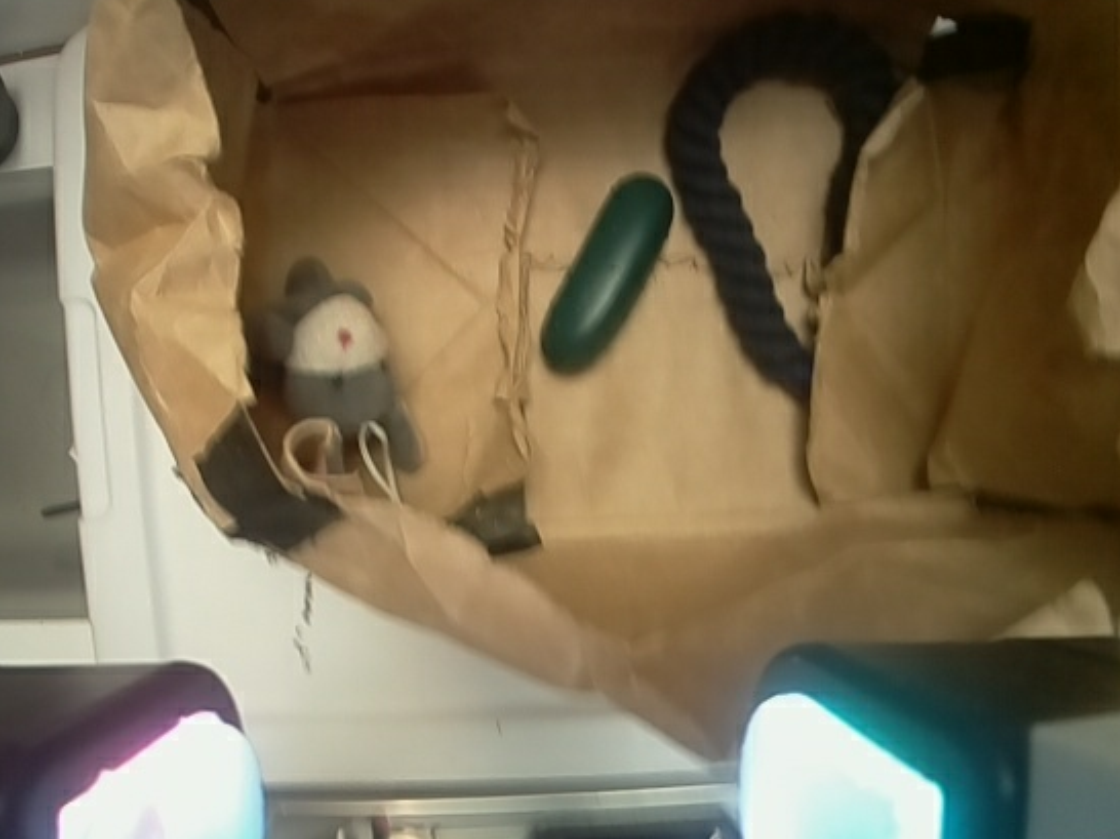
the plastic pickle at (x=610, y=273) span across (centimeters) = 2.6
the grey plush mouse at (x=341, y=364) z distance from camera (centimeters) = 20.0
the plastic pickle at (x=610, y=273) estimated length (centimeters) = 7.4
